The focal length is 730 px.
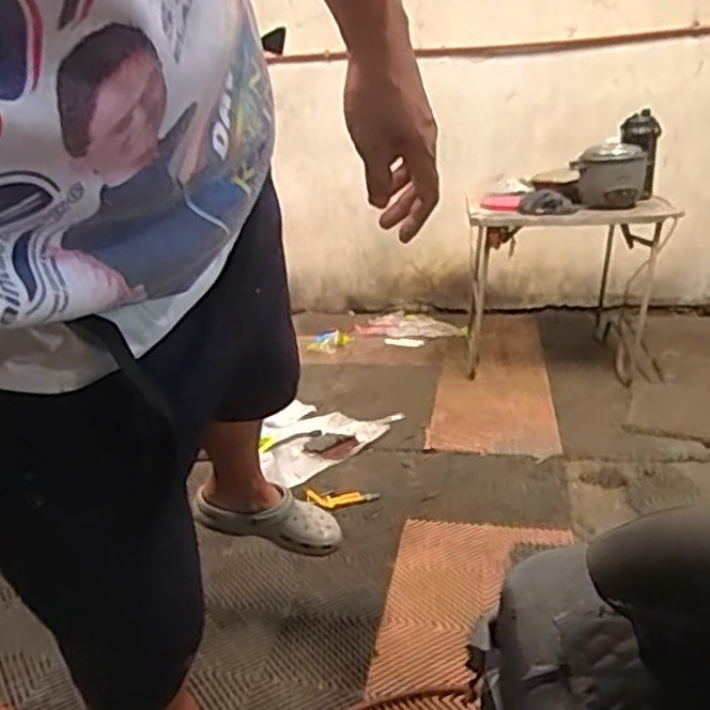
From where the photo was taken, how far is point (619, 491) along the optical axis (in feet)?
6.32

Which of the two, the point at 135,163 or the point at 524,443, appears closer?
the point at 135,163

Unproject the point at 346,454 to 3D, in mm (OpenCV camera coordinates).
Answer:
(-23, 298, 2141)

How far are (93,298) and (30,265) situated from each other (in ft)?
0.12

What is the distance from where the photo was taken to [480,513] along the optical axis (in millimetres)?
1842

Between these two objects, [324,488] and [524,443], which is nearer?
[324,488]

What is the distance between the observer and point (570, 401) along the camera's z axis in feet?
8.32

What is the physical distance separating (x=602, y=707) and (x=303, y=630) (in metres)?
1.08

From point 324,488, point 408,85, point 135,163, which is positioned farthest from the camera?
point 324,488

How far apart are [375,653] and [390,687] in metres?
0.09

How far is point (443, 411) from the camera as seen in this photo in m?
2.48

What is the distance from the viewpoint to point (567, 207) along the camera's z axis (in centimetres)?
242.4

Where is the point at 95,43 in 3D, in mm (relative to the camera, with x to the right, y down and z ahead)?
(-88, -105, 258)

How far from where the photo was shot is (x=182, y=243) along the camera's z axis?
425 mm

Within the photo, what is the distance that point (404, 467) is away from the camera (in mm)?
2084

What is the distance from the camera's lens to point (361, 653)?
1.36 m

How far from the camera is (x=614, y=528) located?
71.34 inches

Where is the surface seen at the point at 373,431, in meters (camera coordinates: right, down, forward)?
(0.059, 0.246, 2.299)

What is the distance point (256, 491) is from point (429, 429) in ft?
3.57

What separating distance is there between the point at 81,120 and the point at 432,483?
70.87 inches

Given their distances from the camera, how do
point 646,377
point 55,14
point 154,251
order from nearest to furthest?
point 55,14 < point 154,251 < point 646,377

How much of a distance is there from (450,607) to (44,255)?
1305mm

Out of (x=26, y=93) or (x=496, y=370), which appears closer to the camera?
(x=26, y=93)
